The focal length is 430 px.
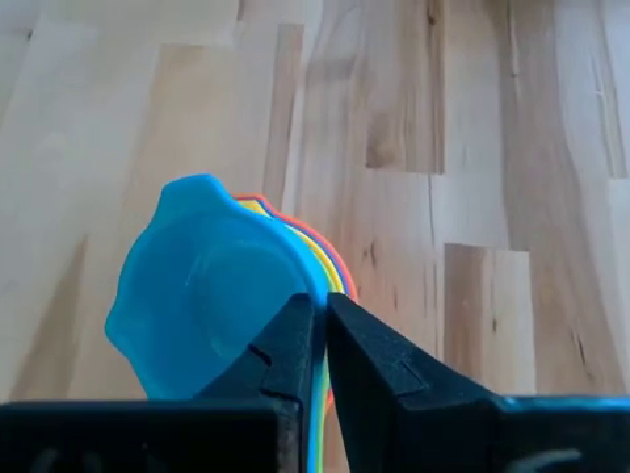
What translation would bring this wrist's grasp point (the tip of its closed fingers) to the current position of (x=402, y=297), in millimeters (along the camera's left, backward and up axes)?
(-42, -112, -12)

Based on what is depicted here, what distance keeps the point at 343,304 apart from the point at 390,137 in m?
0.172

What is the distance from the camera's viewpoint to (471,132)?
25.3 cm

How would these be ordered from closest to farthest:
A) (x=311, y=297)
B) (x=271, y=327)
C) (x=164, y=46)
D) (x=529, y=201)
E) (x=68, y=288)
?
(x=271, y=327) < (x=311, y=297) < (x=68, y=288) < (x=529, y=201) < (x=164, y=46)

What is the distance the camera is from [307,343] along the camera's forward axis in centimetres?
7.6

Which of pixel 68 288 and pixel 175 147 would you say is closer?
pixel 68 288

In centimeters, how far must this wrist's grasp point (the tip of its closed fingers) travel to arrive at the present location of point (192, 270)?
3.6

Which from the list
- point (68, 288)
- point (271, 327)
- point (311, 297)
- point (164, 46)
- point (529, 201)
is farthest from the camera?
point (164, 46)

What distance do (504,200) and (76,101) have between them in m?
0.257

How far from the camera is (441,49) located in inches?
10.62

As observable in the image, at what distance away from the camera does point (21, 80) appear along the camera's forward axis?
252 millimetres

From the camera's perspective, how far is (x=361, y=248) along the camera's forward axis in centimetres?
22.8

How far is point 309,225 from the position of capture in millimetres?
231

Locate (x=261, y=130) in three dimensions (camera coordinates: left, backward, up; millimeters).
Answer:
(32, -248, 62)

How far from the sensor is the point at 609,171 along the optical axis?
0.248 meters

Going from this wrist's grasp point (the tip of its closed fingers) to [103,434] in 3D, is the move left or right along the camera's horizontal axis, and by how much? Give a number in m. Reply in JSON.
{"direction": "left", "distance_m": 0.019}

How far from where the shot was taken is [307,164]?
9.53 inches

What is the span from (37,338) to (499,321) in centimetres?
23.5

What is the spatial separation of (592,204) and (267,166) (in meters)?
0.179

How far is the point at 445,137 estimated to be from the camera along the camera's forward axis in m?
0.251

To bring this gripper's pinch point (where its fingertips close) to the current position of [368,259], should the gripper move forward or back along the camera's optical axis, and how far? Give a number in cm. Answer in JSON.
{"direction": "forward", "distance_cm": 11.7}

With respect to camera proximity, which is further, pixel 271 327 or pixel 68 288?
pixel 68 288

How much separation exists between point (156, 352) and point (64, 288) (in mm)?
133

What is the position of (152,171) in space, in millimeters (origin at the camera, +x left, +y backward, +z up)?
(93, -237, 37)

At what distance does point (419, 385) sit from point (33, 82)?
0.295m

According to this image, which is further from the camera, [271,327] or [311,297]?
[311,297]

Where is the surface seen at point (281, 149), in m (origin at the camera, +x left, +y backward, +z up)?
(0.020, -0.244, 0.050)
